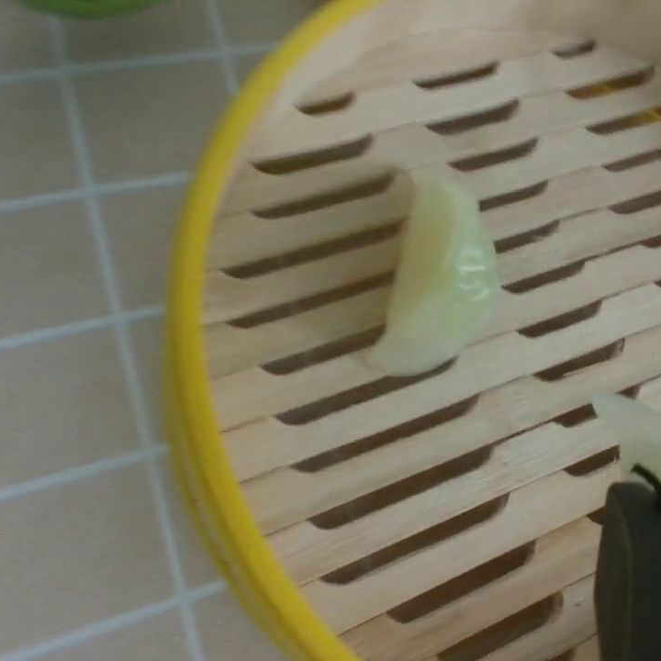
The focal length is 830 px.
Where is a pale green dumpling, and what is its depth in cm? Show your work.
Position in the image: (446, 287)
Edges: (396, 271), (498, 295)
Apparent span = √((498 − 396)² + (295 − 271)²) = 105 px
True span ≈ 2.9 cm
Distance from the camera = focal length × true span ÷ apparent span = 830 × 2.9 ÷ 105 = 22.9 cm
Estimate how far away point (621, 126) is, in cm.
27.2
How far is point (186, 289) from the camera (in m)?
0.182
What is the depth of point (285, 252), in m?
0.226
